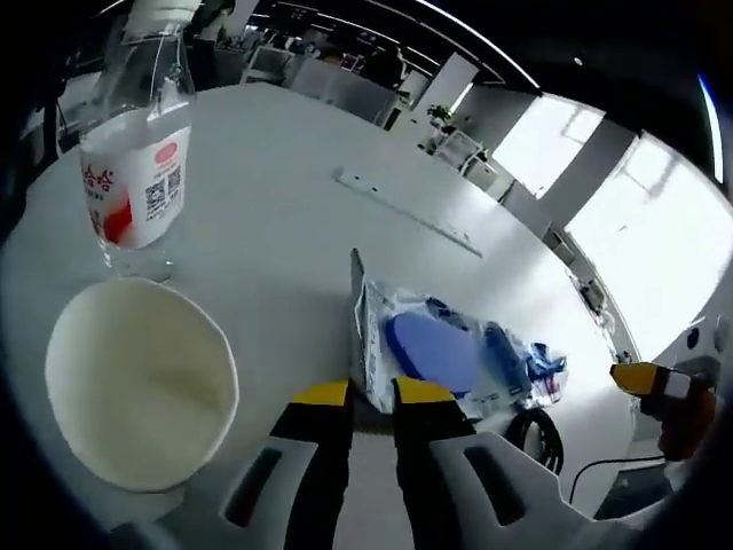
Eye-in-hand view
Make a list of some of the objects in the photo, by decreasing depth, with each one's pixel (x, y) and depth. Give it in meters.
1. green potted plant: [440, 115], 2.836 m
2. white ruler: [361, 185], 0.358 m

